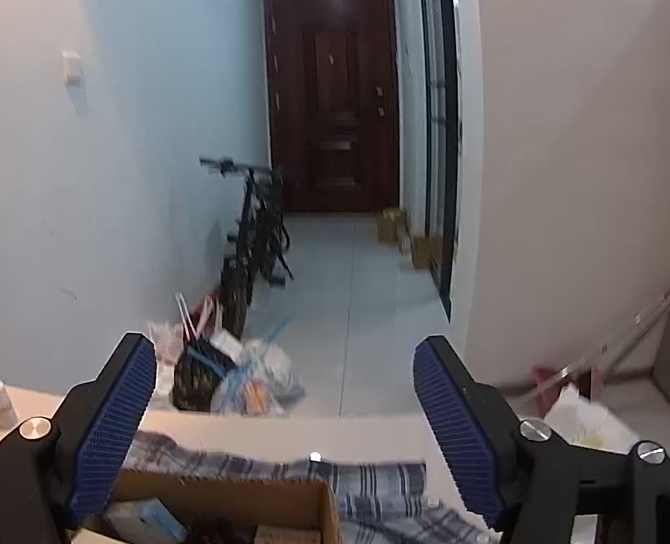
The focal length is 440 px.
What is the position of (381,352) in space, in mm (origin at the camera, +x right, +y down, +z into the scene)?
(222, 379, 2049)

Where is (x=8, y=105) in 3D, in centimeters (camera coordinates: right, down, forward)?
(-80.4, -39.9, 81.9)

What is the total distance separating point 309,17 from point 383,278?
2.462 m

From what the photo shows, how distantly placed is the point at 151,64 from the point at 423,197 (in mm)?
2161

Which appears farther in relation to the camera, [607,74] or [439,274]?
[439,274]

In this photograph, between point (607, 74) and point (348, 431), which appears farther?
point (607, 74)

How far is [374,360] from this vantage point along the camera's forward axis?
6.545 ft

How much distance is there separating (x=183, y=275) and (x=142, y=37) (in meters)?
1.133

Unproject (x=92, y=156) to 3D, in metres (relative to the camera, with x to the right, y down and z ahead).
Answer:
(-0.779, -0.365, 1.238)

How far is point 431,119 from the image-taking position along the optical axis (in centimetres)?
274.7

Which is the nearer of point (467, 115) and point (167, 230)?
point (467, 115)

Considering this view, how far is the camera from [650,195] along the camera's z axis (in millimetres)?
1328

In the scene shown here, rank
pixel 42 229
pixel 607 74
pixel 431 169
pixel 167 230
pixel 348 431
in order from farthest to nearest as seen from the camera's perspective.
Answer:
pixel 431 169, pixel 167 230, pixel 607 74, pixel 42 229, pixel 348 431

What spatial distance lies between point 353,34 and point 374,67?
0.358m

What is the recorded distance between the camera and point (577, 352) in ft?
5.144

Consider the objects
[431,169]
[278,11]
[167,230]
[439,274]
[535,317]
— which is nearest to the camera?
[535,317]

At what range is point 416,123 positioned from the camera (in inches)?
127.78

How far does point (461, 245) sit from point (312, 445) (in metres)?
1.312

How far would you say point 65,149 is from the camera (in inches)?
43.01

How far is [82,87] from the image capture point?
113.0 cm

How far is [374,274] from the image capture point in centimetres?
294.0

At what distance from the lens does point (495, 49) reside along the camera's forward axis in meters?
1.201

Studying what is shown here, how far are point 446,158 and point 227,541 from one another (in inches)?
92.18
